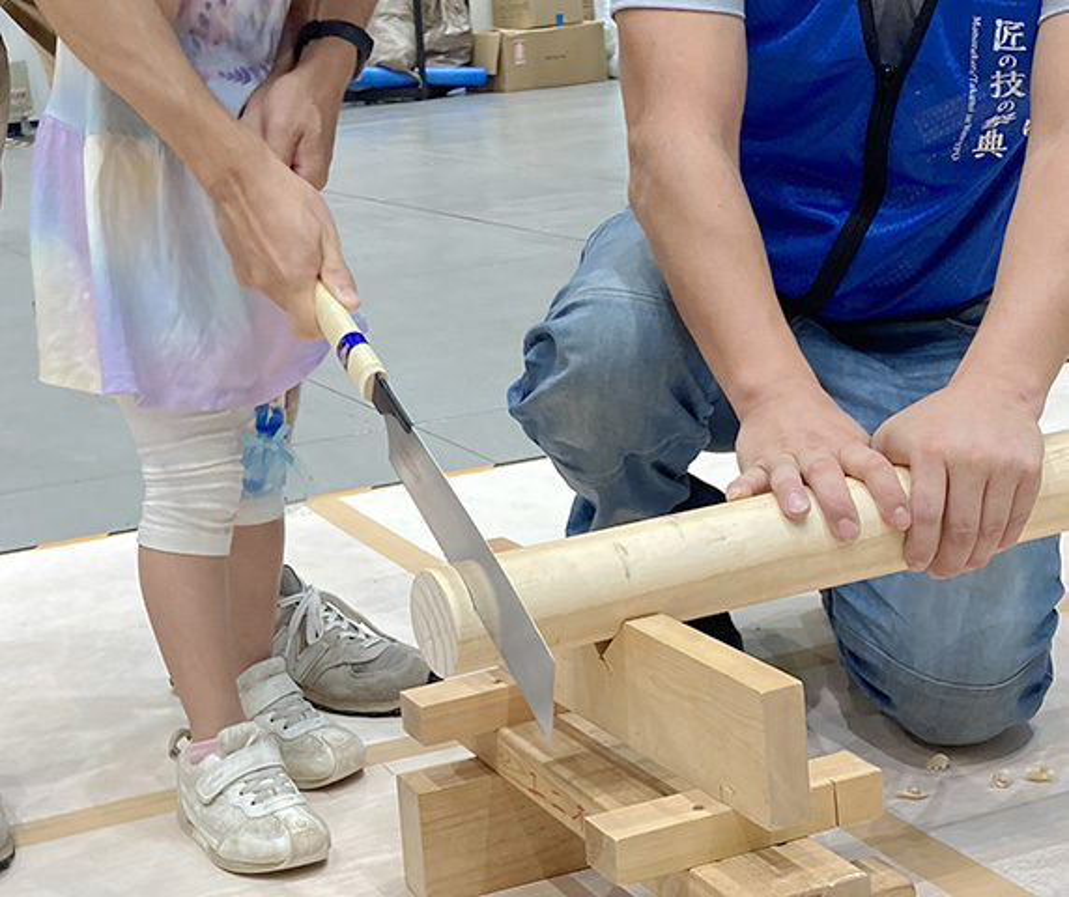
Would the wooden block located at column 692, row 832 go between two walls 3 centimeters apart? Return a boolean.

False

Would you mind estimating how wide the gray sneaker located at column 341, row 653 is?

10 centimeters

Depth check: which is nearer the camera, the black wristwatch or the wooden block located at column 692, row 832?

The wooden block

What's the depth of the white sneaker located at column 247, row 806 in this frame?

210 centimeters

